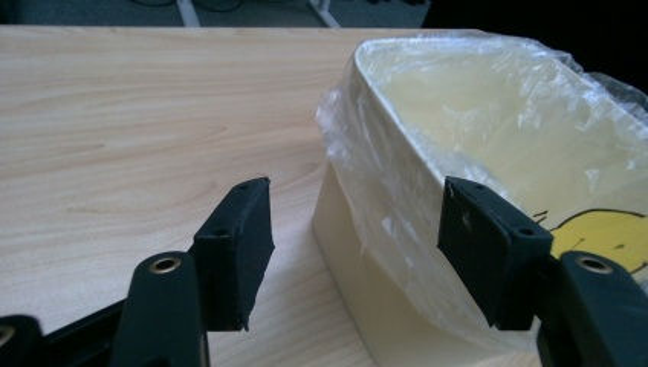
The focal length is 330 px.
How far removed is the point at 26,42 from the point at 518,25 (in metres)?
1.376

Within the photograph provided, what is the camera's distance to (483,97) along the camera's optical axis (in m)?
0.219

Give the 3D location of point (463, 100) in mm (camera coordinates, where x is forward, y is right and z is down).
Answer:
(219, 92, -55)

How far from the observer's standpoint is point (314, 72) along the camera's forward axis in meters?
0.397

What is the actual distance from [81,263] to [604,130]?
0.328 metres

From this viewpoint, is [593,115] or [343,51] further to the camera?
[343,51]

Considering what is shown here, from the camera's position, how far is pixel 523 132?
221mm

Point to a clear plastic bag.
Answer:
[398, 199]

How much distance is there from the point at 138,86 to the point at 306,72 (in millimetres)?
179

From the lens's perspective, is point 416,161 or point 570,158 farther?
point 570,158

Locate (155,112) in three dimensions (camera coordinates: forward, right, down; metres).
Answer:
(0.298, -0.153, -0.065)

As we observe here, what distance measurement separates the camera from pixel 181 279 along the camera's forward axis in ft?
0.210

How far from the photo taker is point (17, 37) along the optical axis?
1.034ft

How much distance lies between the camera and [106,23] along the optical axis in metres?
1.394

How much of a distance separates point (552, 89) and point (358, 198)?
0.153 m

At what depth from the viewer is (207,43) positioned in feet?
1.257

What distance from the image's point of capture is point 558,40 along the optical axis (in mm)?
1064

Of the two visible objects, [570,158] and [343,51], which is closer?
[570,158]
